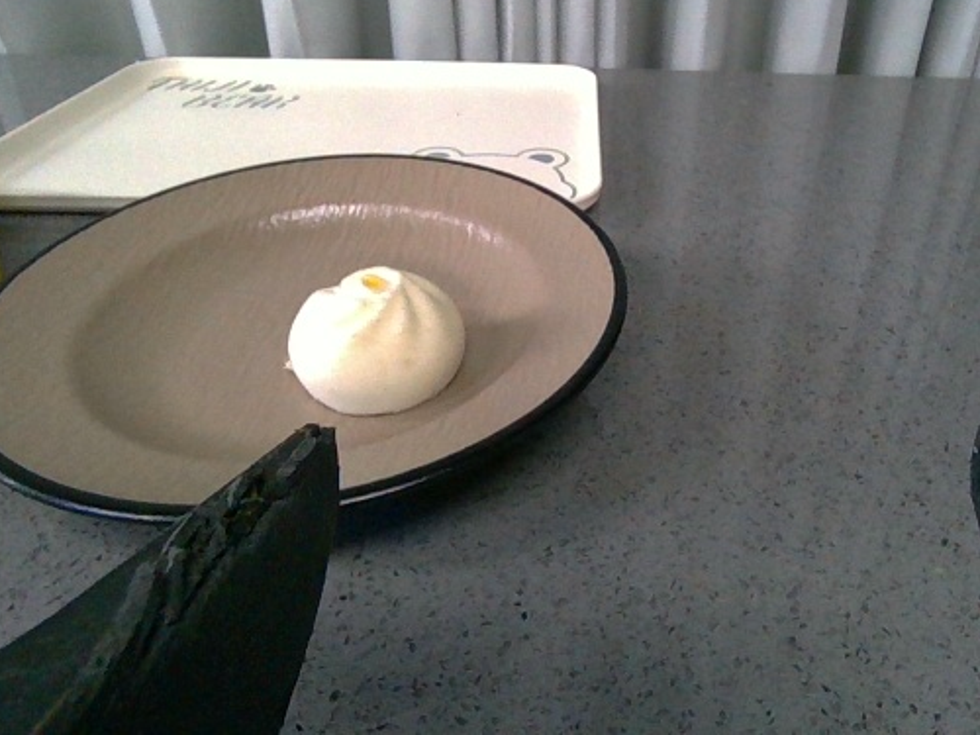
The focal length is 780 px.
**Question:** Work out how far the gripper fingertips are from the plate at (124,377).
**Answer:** 23 cm

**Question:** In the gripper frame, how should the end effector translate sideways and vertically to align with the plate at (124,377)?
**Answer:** left: 16 cm, then down: 10 cm

